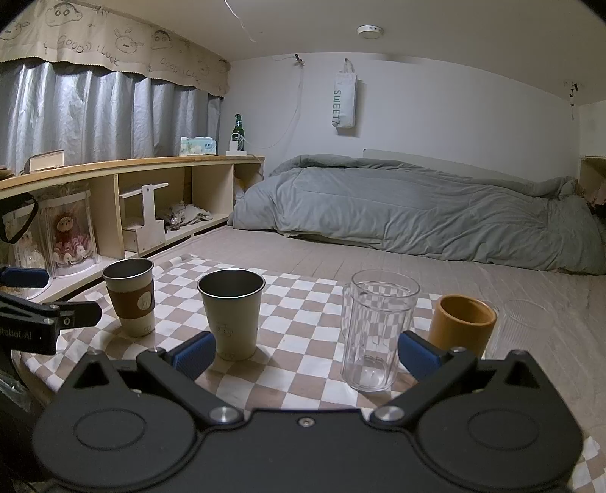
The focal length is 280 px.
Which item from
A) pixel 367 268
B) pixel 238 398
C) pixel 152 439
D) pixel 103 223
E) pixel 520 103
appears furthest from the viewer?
pixel 520 103

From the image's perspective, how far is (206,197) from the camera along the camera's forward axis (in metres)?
1.325

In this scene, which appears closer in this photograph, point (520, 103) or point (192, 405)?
point (192, 405)

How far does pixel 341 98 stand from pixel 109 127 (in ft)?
3.571

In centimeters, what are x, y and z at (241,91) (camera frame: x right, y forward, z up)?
(-41.8, 144.9, 103.5)

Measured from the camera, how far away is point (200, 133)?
1373 millimetres

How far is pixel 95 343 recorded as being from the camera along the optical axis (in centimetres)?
32.8

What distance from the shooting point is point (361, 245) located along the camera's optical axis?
1.137 meters

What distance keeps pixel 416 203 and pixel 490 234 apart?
1.168 feet

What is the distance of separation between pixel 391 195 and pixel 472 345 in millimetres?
1008

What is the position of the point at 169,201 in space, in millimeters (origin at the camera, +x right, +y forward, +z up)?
(-652, 1168, 281)

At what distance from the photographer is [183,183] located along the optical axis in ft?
4.144

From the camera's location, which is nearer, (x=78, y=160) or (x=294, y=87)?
(x=78, y=160)

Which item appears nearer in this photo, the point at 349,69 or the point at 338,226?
the point at 338,226

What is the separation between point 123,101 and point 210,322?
1.082m

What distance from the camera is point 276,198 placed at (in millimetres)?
1182

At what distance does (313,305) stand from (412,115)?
127.6 cm

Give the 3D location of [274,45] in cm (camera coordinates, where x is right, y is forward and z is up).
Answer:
(-19.5, 117.8, 117.1)

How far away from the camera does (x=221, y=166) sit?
125.6cm

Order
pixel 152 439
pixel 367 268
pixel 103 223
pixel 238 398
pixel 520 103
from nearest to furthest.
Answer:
pixel 152 439
pixel 238 398
pixel 103 223
pixel 367 268
pixel 520 103

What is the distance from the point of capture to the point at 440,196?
1.155m

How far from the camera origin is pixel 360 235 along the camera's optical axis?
1120mm

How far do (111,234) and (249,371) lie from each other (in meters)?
0.640
